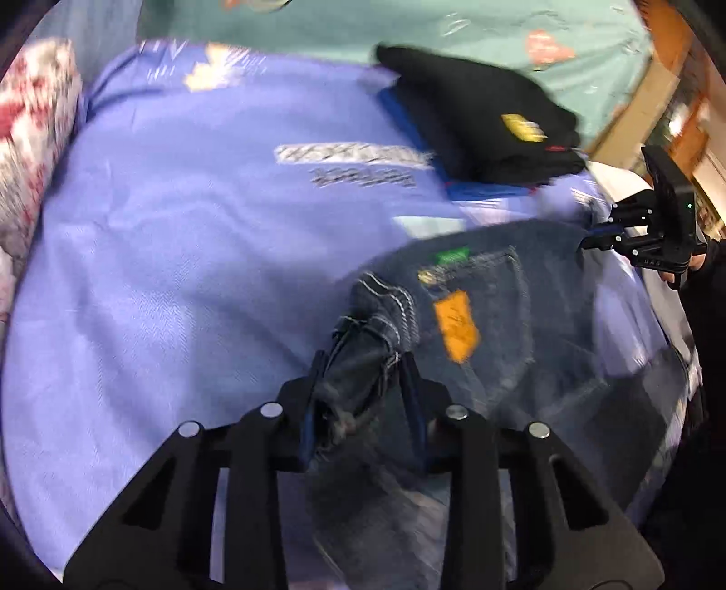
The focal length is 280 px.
bed pixel ... column 182, row 272
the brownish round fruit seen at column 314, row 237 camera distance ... not in the image
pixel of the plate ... not found
distance camera to pixel column 142, row 174 ... 7.2 in
